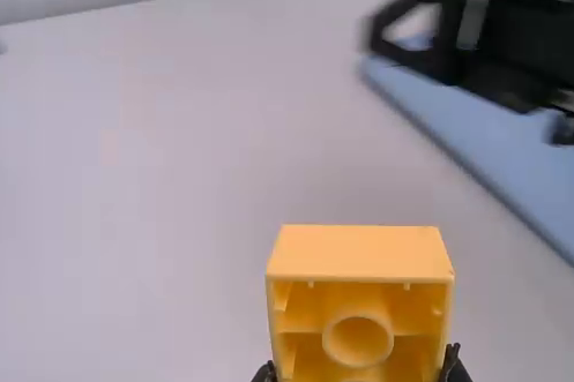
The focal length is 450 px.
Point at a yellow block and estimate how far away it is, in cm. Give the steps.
Position in the image: (359, 296)
Opposite edges: (273, 344), (444, 347)
Apparent size = sqrt((444 - 273)^2 + (347 - 344)^2) = 171 px
Real size: about 3.0 cm
Depth = focal length * real size / apparent size = 450 * 3.0 / 171 = 7.9 cm
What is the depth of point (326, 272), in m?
0.074
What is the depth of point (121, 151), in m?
0.354
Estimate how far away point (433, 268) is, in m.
0.076
